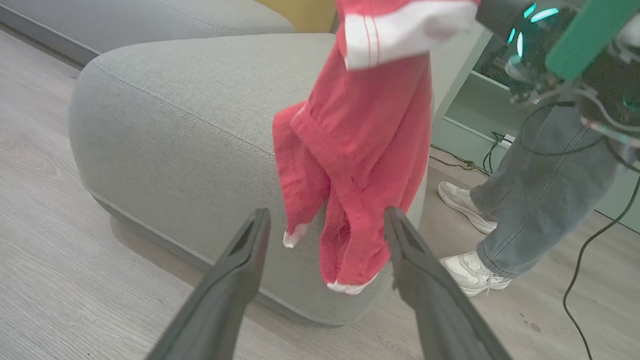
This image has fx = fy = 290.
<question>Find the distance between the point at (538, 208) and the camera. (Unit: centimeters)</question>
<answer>around 64.2 centimetres</answer>
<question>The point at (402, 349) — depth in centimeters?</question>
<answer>around 59.2 centimetres</answer>
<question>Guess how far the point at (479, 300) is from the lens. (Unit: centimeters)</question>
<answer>around 76.0 centimetres</answer>
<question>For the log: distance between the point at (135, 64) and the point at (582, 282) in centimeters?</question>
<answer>around 151.2 centimetres</answer>
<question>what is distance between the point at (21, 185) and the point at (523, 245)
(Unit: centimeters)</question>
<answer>around 117.2 centimetres</answer>
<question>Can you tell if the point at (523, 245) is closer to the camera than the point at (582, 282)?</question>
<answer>yes</answer>
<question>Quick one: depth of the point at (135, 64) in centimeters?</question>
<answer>around 44.3 centimetres</answer>
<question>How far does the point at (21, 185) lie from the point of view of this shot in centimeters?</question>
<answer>around 62.3 centimetres</answer>
